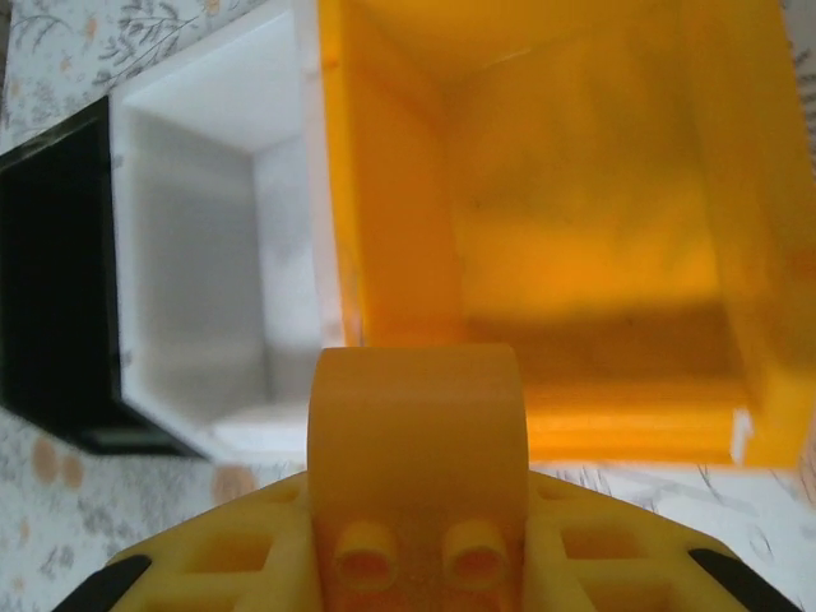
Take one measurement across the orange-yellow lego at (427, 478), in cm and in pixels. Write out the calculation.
Physical span ≈ 3.2 cm
Endpoints: (307, 478), (528, 478)
Apparent span = 528 − 307 = 221 px
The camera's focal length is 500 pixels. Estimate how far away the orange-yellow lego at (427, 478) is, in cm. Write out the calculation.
Depth = focal length × physical span / apparent span = 500 × 3.2 / 221 = 7.2 cm
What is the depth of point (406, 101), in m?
0.200
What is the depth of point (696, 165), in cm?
17.9
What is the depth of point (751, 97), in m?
0.112
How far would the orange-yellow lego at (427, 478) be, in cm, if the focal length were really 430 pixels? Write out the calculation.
Depth = focal length × physical span / apparent span = 430 × 3.2 / 221 = 6.2 cm
